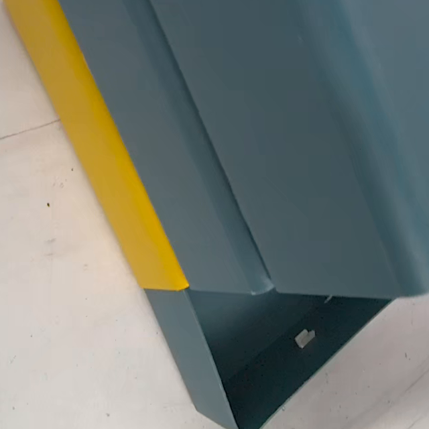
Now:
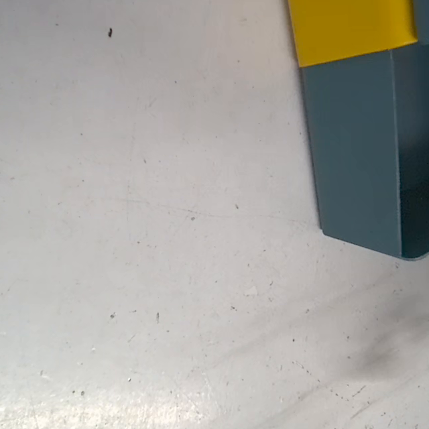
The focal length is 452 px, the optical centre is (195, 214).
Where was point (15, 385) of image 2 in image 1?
out of view
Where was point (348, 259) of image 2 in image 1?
hidden
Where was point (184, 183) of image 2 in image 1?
[53, 412]
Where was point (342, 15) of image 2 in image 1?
[147, 263]
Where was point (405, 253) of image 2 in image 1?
out of view
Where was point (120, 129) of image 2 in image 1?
out of view
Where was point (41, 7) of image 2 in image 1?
out of view
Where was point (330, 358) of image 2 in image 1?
out of view
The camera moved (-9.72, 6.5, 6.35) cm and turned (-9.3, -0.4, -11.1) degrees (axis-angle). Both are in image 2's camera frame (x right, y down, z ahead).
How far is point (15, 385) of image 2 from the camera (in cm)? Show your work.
In image 1: out of view, so can't triangulate
Estimated depth ≈ 20.1 cm
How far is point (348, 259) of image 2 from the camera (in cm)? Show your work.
In image 1: hidden, so can't triangulate
Estimated depth ≈ 30.4 cm
